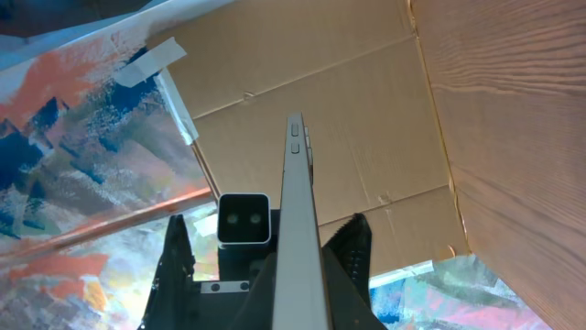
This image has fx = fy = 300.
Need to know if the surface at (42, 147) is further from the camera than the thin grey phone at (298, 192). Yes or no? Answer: yes
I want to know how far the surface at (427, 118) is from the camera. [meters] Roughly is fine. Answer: 0.73
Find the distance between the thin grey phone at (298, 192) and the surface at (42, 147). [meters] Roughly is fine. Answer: 0.95
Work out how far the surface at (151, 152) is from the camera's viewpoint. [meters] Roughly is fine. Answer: 0.77
